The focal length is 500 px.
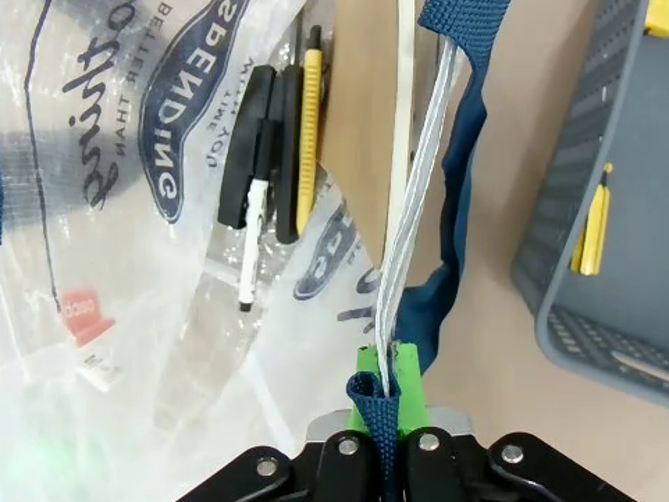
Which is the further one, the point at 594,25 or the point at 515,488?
the point at 594,25

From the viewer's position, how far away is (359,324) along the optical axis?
0.364 meters

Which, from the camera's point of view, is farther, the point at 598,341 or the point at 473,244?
the point at 473,244

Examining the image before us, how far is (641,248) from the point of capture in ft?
1.117

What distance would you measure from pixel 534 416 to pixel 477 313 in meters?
0.105

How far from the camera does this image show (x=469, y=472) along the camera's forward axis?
0.319ft

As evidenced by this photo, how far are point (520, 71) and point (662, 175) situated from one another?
14.1 centimetres

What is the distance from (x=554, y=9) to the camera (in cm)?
31.9

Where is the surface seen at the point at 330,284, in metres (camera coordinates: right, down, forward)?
(-0.003, 0.024, 0.359)

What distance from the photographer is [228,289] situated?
0.363m

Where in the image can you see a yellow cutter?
(598, 223)

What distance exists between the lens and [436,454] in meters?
0.098

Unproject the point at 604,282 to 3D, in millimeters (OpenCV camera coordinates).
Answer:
(208, 25, 348)

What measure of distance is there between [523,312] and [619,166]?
0.135 m

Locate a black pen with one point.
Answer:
(262, 168)

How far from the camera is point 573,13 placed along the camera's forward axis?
31.7cm

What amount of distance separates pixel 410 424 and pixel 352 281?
0.244 metres

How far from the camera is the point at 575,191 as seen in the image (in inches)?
9.93

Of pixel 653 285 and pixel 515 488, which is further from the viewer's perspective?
pixel 653 285
